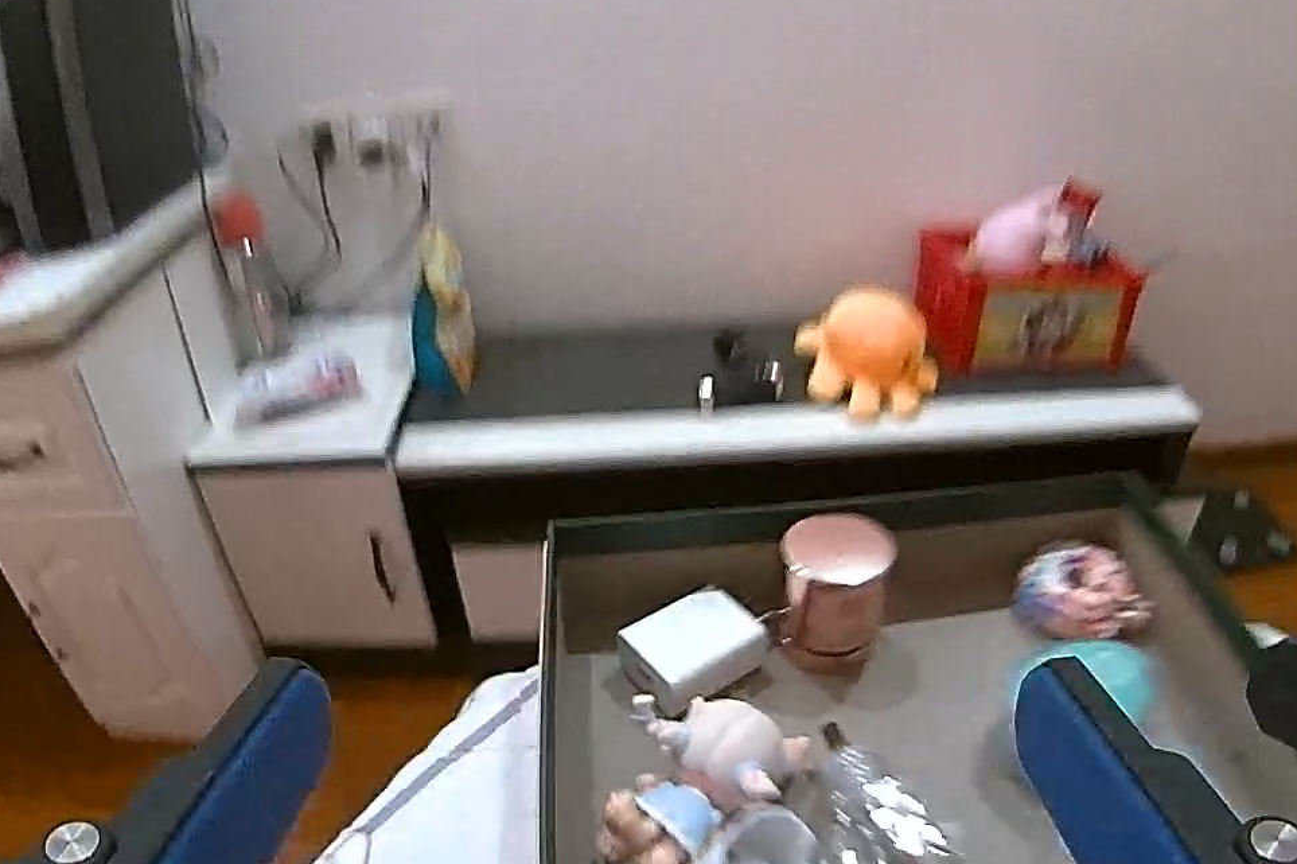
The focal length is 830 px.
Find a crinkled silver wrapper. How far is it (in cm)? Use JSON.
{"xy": [880, 828], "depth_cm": 25.6}
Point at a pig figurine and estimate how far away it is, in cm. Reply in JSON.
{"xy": [708, 759], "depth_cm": 26.3}
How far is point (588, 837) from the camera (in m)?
0.26
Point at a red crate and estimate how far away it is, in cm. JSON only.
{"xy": [1029, 296], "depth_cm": 113.8}
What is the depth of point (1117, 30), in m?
1.13
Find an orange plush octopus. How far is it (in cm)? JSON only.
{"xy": [868, 345], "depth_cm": 107.4}
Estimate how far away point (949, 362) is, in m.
1.21
